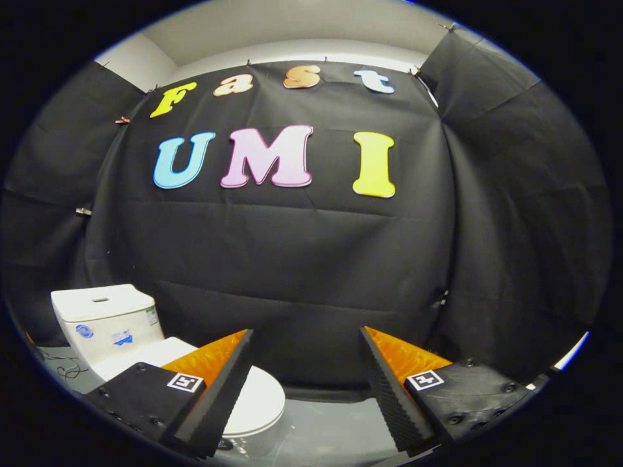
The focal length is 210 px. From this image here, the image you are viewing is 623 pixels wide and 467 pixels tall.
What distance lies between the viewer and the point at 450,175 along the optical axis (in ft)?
2.256

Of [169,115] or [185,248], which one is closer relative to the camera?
[185,248]

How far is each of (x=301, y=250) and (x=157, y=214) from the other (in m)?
0.670

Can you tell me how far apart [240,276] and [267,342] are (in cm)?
30.0

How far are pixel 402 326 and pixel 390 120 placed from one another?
3.084 ft

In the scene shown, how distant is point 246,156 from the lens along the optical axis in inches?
29.20

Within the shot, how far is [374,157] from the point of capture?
71.4cm

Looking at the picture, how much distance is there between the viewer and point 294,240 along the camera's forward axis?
701 mm

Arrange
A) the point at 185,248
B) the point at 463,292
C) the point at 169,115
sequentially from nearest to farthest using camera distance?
the point at 463,292
the point at 185,248
the point at 169,115

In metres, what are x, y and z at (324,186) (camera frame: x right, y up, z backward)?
(0.046, 0.185, -0.713)

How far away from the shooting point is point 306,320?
0.672 metres

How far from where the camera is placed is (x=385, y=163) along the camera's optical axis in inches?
27.93

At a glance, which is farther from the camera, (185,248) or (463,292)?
(185,248)

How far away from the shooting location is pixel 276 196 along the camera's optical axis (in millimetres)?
720

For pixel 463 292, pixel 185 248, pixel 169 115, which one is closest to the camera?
pixel 463 292

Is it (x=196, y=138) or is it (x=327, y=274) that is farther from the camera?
(x=196, y=138)

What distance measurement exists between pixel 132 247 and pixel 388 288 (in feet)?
3.771

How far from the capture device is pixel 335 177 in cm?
71.4

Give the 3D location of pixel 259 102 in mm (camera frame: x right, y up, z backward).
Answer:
(-233, 693, -780)

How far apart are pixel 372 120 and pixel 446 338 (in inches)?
40.99

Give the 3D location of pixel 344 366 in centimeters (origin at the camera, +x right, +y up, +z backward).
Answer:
(12.9, -57.5, -64.5)

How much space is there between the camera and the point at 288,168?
0.724 m

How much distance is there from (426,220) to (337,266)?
0.372 metres
